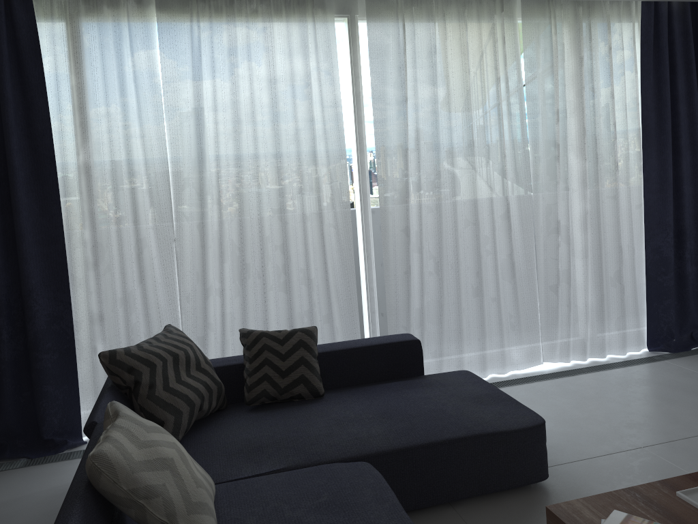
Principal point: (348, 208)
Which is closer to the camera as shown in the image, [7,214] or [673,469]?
[673,469]

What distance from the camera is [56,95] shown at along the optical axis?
3.45 m

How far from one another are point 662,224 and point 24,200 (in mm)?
4255

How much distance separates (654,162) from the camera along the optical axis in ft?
14.5

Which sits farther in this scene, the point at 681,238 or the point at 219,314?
the point at 681,238

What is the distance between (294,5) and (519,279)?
238 centimetres

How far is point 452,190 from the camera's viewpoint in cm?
402

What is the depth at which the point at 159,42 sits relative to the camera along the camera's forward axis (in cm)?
360

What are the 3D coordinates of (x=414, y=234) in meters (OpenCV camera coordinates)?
(0.44, 0.17, 4.00)

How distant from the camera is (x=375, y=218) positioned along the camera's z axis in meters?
4.13

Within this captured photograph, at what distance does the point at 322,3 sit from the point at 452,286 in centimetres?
204

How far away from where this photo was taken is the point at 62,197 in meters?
3.48

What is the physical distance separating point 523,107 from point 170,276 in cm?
258

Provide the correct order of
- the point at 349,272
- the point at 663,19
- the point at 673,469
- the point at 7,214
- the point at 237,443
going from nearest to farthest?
the point at 237,443
the point at 673,469
the point at 7,214
the point at 349,272
the point at 663,19

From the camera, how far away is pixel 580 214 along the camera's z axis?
168 inches

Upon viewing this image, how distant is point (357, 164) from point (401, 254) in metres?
0.66

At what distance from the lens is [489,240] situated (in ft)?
13.5

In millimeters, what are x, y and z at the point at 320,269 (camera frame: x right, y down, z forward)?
(-181, 391, 3863)

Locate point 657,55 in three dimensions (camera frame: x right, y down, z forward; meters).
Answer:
(2.27, -1.12, 4.43)

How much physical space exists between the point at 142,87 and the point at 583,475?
3.12m

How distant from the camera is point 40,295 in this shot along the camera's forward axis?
3.39 metres

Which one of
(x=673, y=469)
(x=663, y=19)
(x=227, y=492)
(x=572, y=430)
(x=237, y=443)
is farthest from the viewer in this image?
(x=663, y=19)

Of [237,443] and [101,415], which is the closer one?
[101,415]
